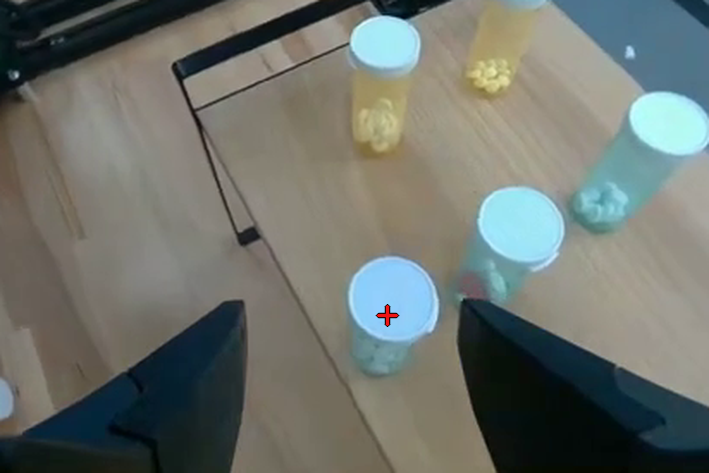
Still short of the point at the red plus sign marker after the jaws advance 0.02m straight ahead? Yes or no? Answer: Yes
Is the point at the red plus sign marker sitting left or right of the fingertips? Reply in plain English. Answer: Pretty sure it's right.
